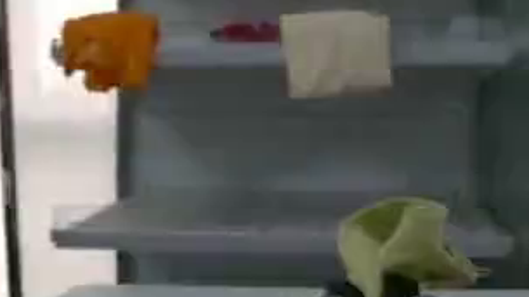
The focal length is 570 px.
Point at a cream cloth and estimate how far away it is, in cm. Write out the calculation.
Position in the image: (332, 42)
Opposite edges: (284, 57), (389, 49)
Size in pixels = √((389 - 284)² + (57 - 49)²) = 105 px
Physical size ≈ 19.6 cm
Distance from the camera = focal length × physical size / size in pixels = 570 × 19.6 / 105 = 106.4 cm
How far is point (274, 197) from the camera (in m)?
1.398
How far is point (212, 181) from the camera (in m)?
1.477
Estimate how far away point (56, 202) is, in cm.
167.2
